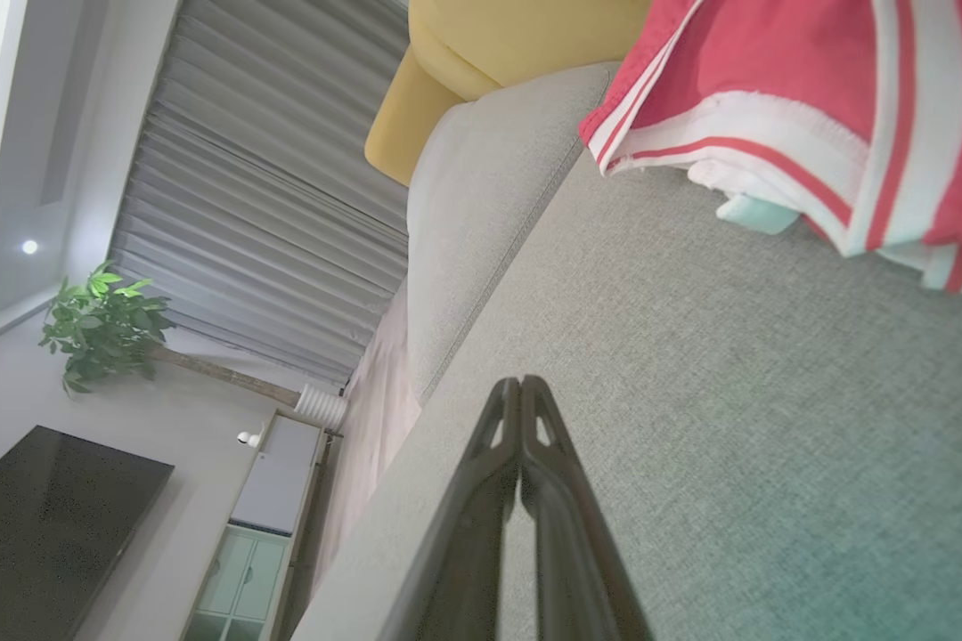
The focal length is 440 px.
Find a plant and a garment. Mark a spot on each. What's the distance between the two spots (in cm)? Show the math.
Plant: at (101, 325), depth ≈ 261.6 cm
Garment: at (800, 70), depth ≈ 11.9 cm
Gap in the image plane ≈ 262.8 cm
Depth gap = 261.6 - 11.9 = 249.7 cm
Distance = sqrt(gap in the image plane^2 + depth gap^2) = sqrt(262.8^2 + 249.7^2) = 362.5 cm
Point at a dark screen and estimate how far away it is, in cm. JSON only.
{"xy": [33, 524], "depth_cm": 187.3}
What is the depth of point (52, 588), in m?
1.72
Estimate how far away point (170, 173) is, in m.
3.05
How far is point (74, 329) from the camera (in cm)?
257.9
